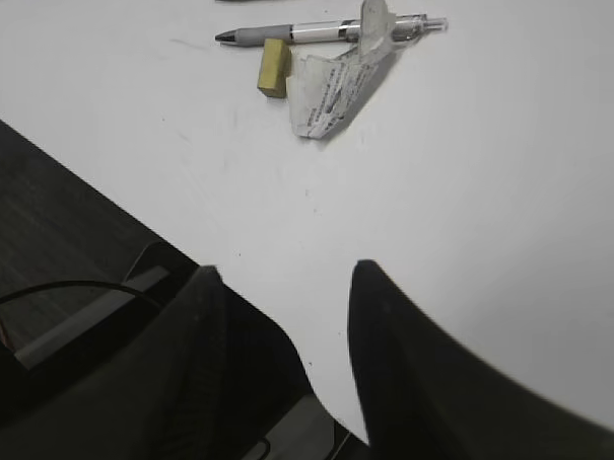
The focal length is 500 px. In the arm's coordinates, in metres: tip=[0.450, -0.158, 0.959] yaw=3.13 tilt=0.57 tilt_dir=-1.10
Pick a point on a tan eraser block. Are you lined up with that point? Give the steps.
Tan eraser block: at (274, 67)
Spot straight below the gripper: (368, 260)
Error right in the picture ≈ -0.051 m
Error up in the picture ≈ 0.116 m
Picture right, in the arm's axes = (cos(yaw), sin(yaw)) = (cos(3.13), sin(3.13)) = (-1.000, 0.012)
Picture up, in the arm's axes = (-sin(yaw), cos(yaw)) = (-0.012, -1.000)
Move = error right · picture right + error up · picture up = -0.051 · (-1.000, 0.012) + 0.116 · (-0.012, -1.000) = (0.050, -0.117) m
New position = tip + move = (0.450, -0.158) + (0.050, -0.117) = (0.500, -0.275) m
Length of the move = √(0.050² + (-0.117)²) = 0.127 m
Lined up (within 0.02 m)? 0.127 ≥ 0.02, so no
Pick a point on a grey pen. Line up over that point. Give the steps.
Grey pen: at (310, 31)
Spot straight below the gripper: (368, 260)
Error right in the picture ≈ -0.034 m
Error up in the picture ≈ 0.143 m
Picture right, in the arm's axes = (cos(yaw), sin(yaw)) = (cos(3.13), sin(3.13)) = (-1.000, 0.012)
Picture up, in the arm's axes = (-sin(yaw), cos(yaw)) = (-0.012, -1.000)
Move = error right · picture right + error up · picture up = -0.034 · (-1.000, 0.012) + 0.143 · (-0.012, -1.000) = (0.032, -0.143) m
New position = tip + move = (0.450, -0.158) + (0.032, -0.143) = (0.482, -0.301) m
Length of the move = √(0.032² + (-0.143)²) = 0.147 m
Lined up before the move (within 0.02 m)? 0.147 ≥ 0.02, so no
